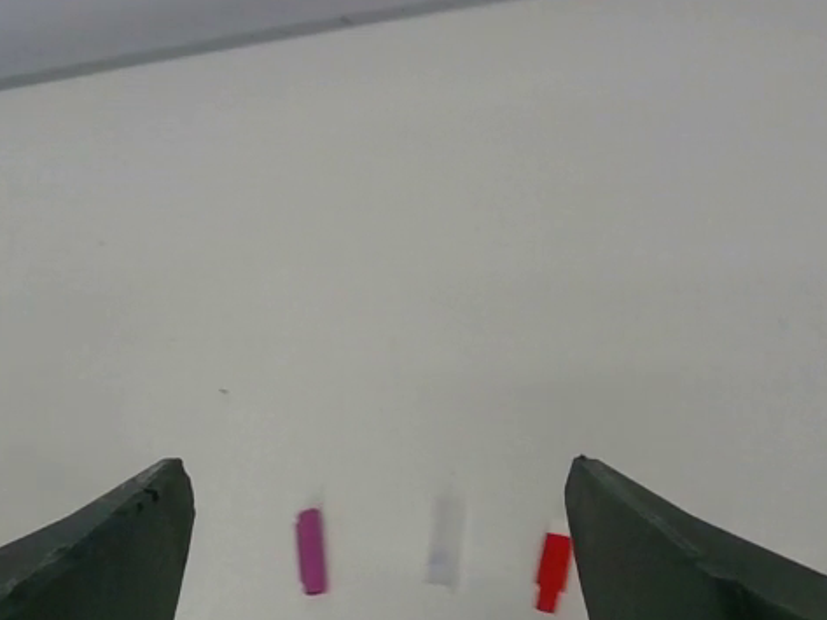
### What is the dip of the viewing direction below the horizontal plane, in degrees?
55

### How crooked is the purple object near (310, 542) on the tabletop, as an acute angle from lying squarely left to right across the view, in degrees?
87

